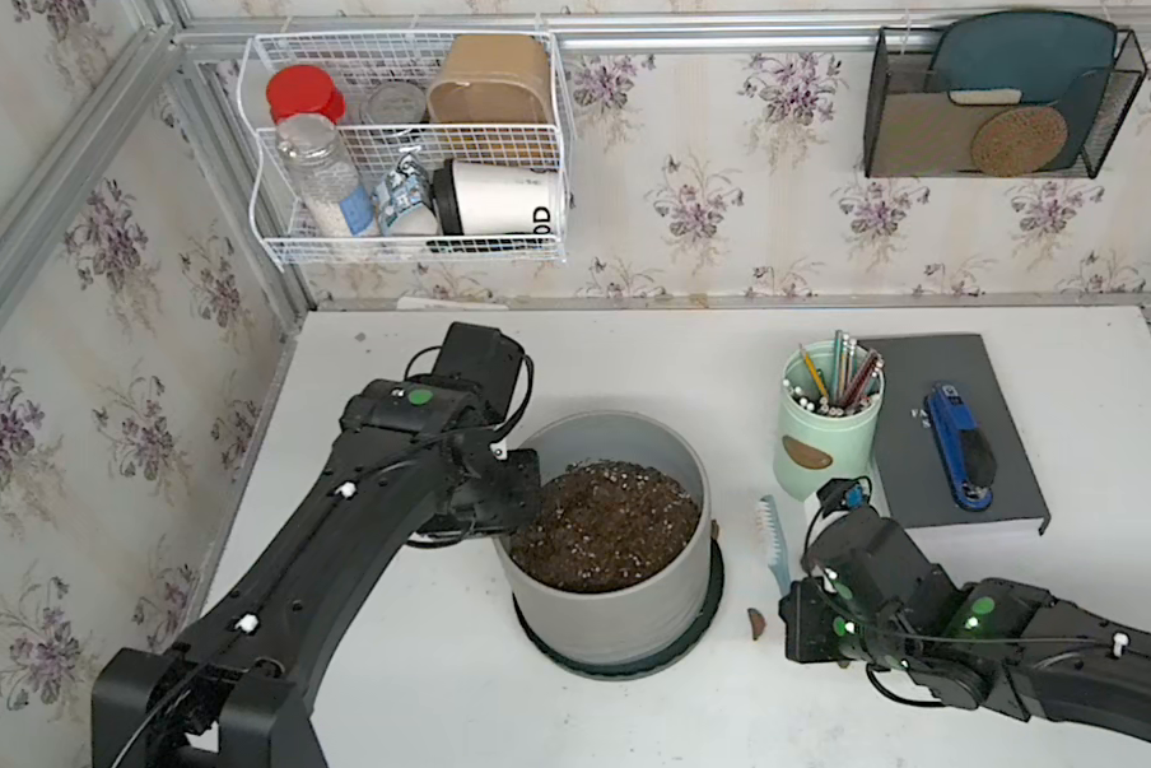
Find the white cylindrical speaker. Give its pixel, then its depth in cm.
(466, 199), 93.2 cm
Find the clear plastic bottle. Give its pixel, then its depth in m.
(318, 167), 0.872 m
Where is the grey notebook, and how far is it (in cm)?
(951, 454), 101.0 cm
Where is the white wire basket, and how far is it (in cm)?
(364, 156), 95.8 cm
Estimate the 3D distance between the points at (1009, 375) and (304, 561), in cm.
87.9
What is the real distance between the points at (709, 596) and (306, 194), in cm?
56.3
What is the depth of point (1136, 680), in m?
0.525
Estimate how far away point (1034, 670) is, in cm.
56.2
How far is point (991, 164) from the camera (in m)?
1.016
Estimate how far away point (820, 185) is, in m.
1.148
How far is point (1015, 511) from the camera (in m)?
0.981
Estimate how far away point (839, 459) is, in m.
0.979
